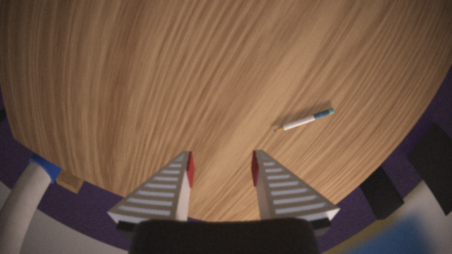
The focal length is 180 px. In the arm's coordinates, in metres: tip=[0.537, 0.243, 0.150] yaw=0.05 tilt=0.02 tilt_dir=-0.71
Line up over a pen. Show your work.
Pen: at (306, 119)
Spot straight below the gripper: (220, 89)
Error right in the picture ≈ 0.115 m
Error up in the picture ≈ -0.041 m
Picture right, in the arm's axes = (cos(yaw), sin(yaw)) = (cos(0.05), sin(0.05)) = (0.999, 0.050)
Picture up, in the arm's axes = (-sin(yaw), cos(yaw)) = (-0.050, 0.999)
Move = error right · picture right + error up · picture up = 0.115 · (0.999, 0.050) + (-0.041) · (-0.050, 0.999) = (0.117, -0.035) m
New position = tip + move = (0.537, 0.243) + (0.117, -0.035) = (0.654, 0.208) m
Distance to move = √(0.117² + (-0.035)²) = 0.122 m
Lined up before the move (within 0.02 m)? 0.122 ≥ 0.02, so no
